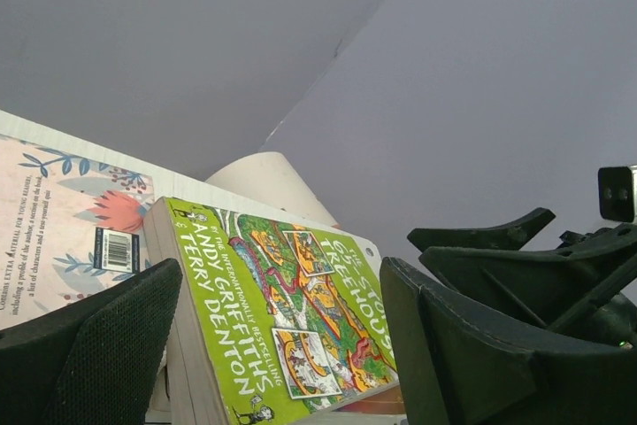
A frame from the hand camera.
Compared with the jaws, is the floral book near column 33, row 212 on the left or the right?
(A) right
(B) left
(B)
